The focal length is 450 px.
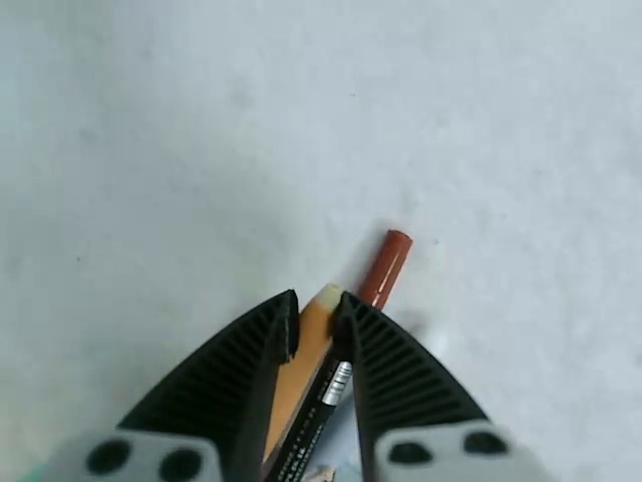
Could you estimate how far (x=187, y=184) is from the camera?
179mm

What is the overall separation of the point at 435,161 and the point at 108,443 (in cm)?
13.2

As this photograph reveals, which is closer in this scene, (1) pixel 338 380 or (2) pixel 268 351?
(2) pixel 268 351

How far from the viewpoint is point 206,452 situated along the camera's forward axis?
74mm

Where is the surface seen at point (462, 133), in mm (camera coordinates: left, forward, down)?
(-47, 162, -39)

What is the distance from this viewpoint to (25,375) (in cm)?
20.3

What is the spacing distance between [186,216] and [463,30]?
0.405ft

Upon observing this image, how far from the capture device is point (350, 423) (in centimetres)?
17.6

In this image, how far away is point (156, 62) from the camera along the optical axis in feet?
0.567

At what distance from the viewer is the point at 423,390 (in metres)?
0.094

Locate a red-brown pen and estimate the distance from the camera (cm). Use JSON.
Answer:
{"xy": [389, 259], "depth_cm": 16.8}

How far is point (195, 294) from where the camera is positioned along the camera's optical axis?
18.5cm

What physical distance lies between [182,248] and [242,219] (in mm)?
28

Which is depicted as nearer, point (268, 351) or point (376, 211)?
point (268, 351)

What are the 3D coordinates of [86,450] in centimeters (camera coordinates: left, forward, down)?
(3.9, 7.3, 3.4)

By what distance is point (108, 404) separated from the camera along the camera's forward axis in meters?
0.199

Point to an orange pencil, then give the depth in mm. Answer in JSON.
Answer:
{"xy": [309, 336], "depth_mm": 135}

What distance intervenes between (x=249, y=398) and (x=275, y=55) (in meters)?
0.124

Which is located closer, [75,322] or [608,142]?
[608,142]
